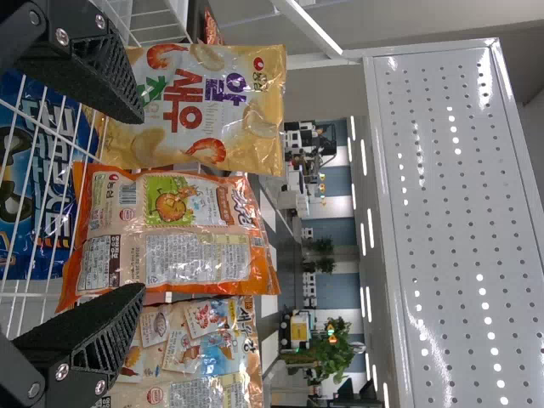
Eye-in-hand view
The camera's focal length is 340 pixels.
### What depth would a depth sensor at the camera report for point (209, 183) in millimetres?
418 millimetres.

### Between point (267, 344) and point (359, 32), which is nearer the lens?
Point (359, 32).

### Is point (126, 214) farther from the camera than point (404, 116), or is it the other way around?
Point (404, 116).

